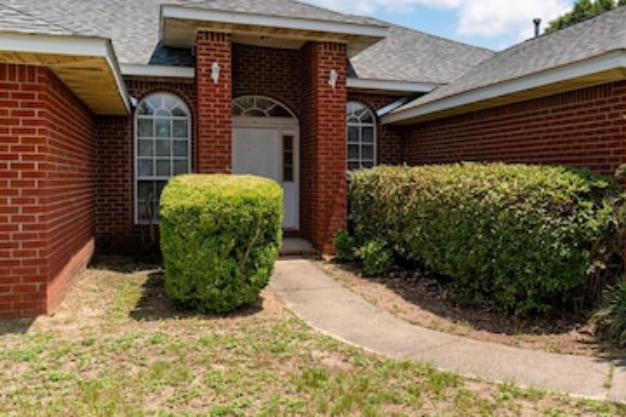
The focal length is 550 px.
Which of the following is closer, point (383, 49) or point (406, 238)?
point (406, 238)

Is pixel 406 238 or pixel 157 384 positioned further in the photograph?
pixel 406 238

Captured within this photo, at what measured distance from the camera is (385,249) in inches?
361

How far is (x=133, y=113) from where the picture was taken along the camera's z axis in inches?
458

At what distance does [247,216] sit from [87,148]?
5.51m

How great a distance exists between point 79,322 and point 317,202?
5.58 m

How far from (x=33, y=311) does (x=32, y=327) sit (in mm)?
412

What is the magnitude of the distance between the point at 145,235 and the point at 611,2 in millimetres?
26673

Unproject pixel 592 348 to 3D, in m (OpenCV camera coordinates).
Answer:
(2.75, 1.38, 5.08)

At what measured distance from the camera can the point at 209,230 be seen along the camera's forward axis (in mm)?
6405

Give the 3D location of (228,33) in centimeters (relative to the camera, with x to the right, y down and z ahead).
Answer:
(-152, -330, 1053)

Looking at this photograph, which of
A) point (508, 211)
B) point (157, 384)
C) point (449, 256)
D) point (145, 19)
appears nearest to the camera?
point (157, 384)

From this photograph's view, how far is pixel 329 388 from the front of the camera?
14.1 feet

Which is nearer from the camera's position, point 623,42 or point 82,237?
point 623,42

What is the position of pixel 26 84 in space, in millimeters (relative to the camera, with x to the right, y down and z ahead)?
(-3016, -1353, 6397)

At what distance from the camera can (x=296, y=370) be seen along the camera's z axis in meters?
4.73

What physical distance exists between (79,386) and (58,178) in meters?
3.73

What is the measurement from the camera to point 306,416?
3.83 m

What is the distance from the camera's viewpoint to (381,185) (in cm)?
935

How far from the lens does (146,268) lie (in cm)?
1020

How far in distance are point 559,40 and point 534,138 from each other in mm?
2489

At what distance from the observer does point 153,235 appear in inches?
461

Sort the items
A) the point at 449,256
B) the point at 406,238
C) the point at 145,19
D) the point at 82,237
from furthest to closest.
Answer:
the point at 145,19
the point at 82,237
the point at 406,238
the point at 449,256
